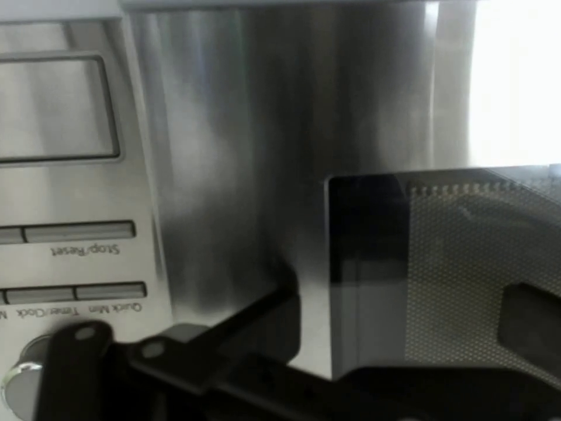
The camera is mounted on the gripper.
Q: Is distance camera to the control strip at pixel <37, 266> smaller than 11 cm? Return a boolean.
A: False
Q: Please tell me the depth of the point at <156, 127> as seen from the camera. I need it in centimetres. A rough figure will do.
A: Somewhere near 13 cm.
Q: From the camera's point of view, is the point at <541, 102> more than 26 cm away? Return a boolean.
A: False
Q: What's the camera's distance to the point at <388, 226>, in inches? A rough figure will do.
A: 5 in.
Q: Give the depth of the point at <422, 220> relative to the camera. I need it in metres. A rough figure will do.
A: The camera is 0.14 m from the point at <422, 220>.
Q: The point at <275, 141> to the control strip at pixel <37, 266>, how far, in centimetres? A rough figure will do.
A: Around 9 cm, point to point.
